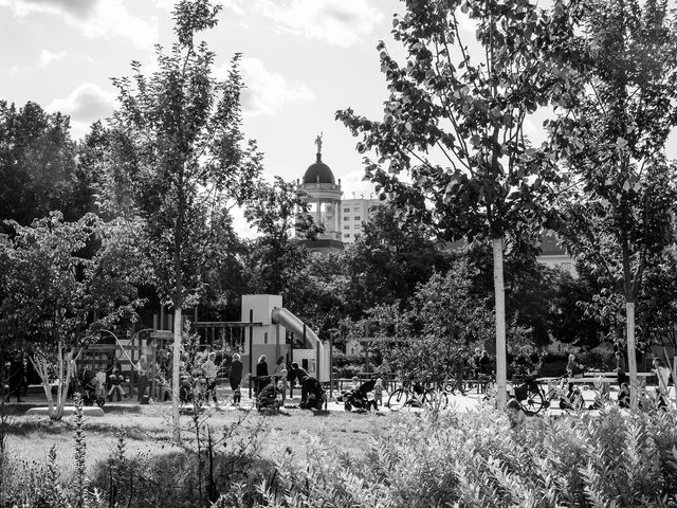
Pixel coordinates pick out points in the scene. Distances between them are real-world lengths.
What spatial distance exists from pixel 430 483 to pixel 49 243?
16584 mm

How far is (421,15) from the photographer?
11886mm

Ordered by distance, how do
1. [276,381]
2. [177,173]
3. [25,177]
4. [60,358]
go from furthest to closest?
[25,177] → [276,381] → [60,358] → [177,173]

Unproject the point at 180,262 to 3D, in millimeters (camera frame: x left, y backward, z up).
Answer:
(2860, -15641, -163)

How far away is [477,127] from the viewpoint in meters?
11.6

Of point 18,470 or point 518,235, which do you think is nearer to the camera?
point 18,470

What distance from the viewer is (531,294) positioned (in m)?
61.2

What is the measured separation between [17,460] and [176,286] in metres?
6.49

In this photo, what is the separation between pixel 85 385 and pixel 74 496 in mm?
21897

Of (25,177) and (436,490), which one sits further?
(25,177)

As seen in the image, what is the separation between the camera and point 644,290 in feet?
60.2

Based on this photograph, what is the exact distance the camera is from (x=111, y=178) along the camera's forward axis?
15240mm

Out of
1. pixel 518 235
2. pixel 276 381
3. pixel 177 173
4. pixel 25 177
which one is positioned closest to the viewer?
pixel 518 235

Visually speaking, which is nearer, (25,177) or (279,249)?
(25,177)

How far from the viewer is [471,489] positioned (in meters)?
3.67

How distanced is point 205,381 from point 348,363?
5264 centimetres

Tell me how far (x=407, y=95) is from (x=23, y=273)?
10843mm

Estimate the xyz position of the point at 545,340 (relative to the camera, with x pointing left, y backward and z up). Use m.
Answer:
(-15.18, -63.57, -6.33)

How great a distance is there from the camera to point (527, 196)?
11483mm

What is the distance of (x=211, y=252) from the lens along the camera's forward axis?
1575 centimetres

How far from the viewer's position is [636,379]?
5.04 metres

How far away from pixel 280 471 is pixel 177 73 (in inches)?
485

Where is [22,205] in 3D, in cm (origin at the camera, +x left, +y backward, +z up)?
(1434, -3928, 219)
